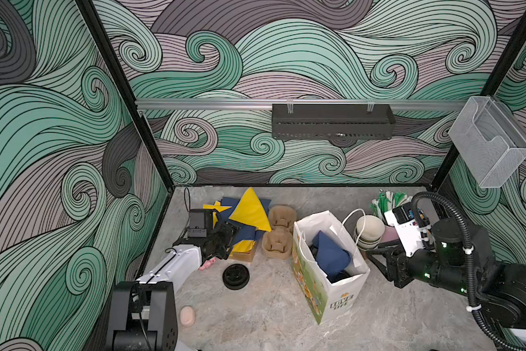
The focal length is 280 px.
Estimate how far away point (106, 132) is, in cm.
85.6
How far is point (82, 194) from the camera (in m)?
0.759
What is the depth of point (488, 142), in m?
0.802
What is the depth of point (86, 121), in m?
0.772
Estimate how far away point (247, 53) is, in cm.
86.2
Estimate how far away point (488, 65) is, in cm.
88.1
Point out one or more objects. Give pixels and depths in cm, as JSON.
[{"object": "single navy blue napkin", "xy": [332, 259], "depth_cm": 77.3}, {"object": "single yellow napkin", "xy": [248, 210], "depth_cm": 105.7}, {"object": "white paper takeout bag", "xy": [331, 269], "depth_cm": 75.8}, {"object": "brown cup sleeve pile", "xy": [277, 242], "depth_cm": 101.4}, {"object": "navy blue napkin stack", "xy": [265, 203], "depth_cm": 112.2}, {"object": "stack of black cup lids", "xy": [236, 276], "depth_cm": 92.9}]
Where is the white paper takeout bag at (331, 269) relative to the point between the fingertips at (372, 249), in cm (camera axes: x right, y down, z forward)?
-6.6, 7.7, 15.5
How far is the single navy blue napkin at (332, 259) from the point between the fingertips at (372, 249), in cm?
18.8
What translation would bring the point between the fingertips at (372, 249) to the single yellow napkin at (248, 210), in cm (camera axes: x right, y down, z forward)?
-33.5, -8.1, 45.4
